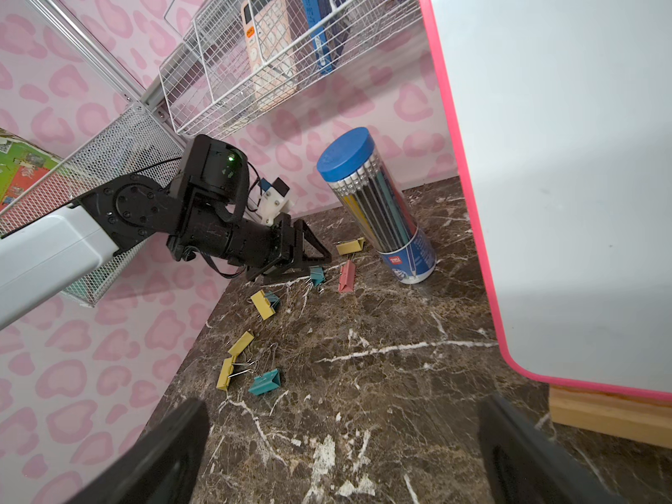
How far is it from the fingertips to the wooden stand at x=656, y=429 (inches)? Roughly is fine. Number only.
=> 8
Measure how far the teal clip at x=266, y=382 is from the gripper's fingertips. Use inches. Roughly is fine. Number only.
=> 15
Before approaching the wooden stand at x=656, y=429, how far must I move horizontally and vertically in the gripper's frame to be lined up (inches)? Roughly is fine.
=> 7 to the right, then 3 down
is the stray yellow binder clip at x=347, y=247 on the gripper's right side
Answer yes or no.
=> Yes
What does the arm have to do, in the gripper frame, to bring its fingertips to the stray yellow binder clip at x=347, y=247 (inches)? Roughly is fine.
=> 1 to the right, then 5 down, then 16 forward
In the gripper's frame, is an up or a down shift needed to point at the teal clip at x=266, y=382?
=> down
